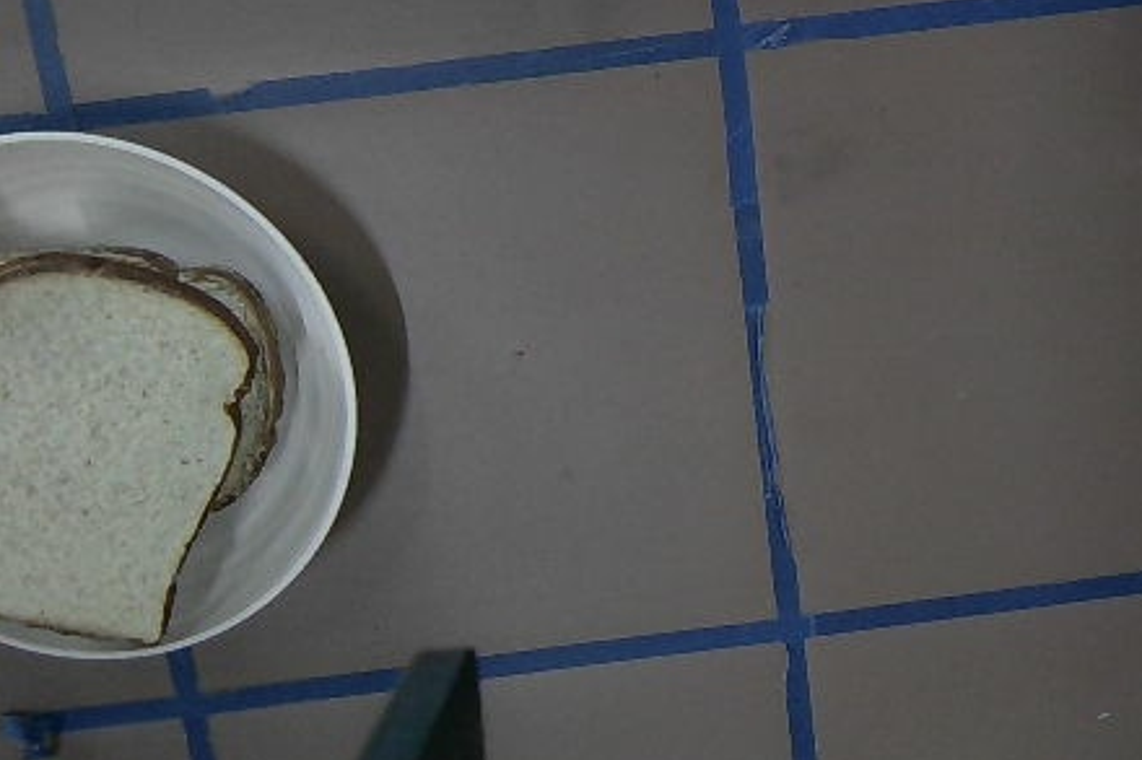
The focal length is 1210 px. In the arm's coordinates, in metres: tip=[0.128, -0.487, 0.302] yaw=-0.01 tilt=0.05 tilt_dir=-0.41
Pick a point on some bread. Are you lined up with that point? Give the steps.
Bread: pixel (79, 403)
Going straight down, the gripper lands at: (744, 283)
Offset right in the image: about -0.233 m
Offset up in the image: about -0.028 m
Image right, in the arm's axes = (cos(yaw), sin(yaw)) = (cos(-0.01), sin(-0.01)) = (1.000, -0.010)
Image up, in the arm's axes = (-sin(yaw), cos(yaw)) = (0.010, 1.000)
Move = offset right * image right + offset up * image up = -0.233 * (1.000, -0.010) + (-0.028) * (0.010, 1.000) = (-0.233, -0.026) m
Target = tip + move = (0.128, -0.487) + (-0.233, -0.026) = (-0.105, -0.513) m
Length of the move = sqrt((-0.233)^2 + (-0.026)^2) = 0.234 m
Lined up (within 0.02 m)? 0.234 >= 0.02, so no
